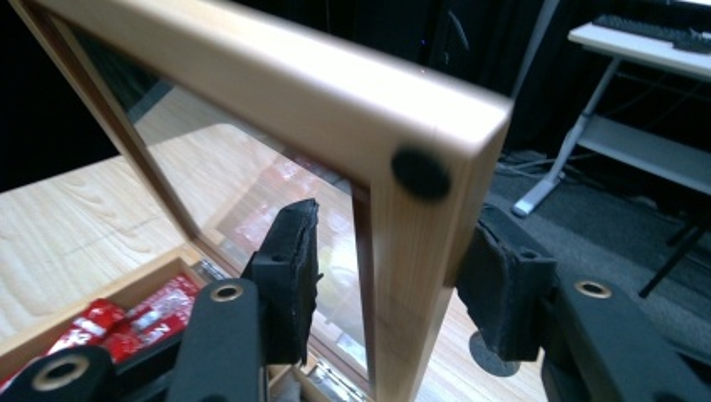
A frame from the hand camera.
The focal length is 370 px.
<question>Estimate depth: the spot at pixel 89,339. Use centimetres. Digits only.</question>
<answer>24</answer>
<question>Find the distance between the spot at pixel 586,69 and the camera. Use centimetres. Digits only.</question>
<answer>166</answer>
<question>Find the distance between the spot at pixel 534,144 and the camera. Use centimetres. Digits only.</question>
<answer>200</answer>
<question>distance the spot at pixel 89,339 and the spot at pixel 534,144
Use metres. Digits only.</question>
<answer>2.15</answer>
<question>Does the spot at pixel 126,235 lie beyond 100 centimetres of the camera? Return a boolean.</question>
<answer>False</answer>
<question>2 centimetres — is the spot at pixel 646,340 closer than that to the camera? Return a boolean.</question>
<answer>False</answer>
